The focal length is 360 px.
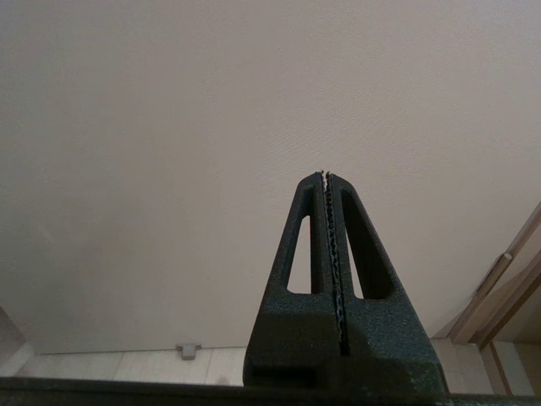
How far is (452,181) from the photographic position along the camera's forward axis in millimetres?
393

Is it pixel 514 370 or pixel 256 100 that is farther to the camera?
pixel 514 370

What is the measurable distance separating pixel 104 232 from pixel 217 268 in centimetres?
14.2

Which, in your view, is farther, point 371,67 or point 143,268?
point 143,268

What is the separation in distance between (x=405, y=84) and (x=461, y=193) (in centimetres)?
16.3

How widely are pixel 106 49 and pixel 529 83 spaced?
1.196ft

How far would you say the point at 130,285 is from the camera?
493mm

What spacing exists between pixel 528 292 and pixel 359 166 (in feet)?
1.240

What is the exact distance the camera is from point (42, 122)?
0.330 m

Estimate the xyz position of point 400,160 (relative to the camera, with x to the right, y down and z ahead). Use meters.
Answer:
(0.133, -0.043, 0.371)

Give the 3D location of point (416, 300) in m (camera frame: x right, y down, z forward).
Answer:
(0.227, 0.154, 0.560)

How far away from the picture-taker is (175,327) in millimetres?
571

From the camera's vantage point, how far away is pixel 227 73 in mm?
304

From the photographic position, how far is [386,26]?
0.281 m

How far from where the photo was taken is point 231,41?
28.6 cm

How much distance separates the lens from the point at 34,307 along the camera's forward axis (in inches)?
20.67
